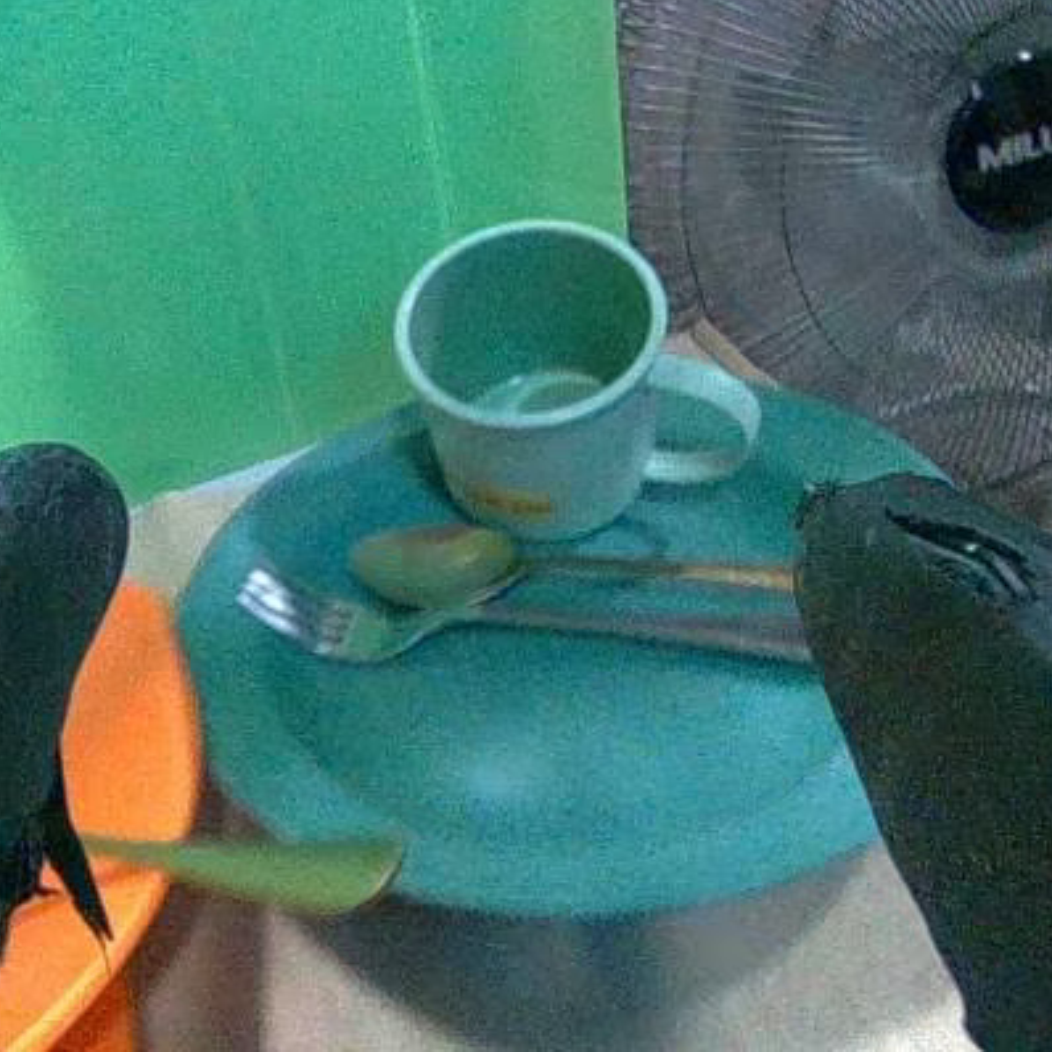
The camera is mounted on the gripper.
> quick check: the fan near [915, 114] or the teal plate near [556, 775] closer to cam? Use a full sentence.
Between the fan near [915, 114] and the teal plate near [556, 775], the lens is nearest to the teal plate.
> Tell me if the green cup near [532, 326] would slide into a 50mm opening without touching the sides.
no
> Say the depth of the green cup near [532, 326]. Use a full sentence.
The scene depth at the green cup near [532, 326] is 359mm.
